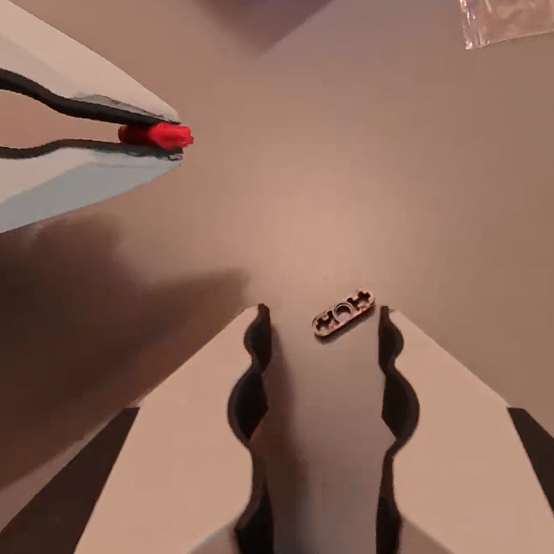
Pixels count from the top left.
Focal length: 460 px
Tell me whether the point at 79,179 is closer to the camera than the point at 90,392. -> yes
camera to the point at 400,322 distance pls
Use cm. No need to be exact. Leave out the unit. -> 12
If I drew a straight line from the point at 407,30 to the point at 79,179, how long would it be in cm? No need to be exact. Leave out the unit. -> 14
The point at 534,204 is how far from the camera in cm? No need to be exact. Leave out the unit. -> 16
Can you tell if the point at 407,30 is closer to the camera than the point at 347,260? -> no
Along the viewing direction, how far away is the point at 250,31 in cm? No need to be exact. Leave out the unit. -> 21
